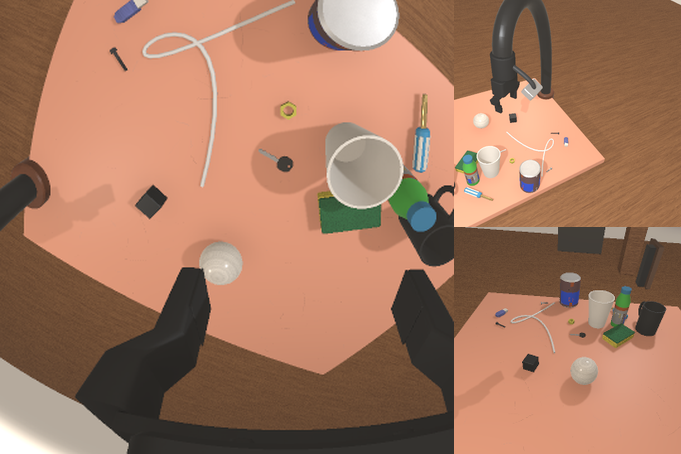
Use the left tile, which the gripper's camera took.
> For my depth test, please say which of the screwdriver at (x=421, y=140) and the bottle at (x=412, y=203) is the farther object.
the screwdriver
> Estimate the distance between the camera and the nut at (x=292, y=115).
346 mm
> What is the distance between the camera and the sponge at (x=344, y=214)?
394 mm
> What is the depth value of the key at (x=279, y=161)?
391 mm
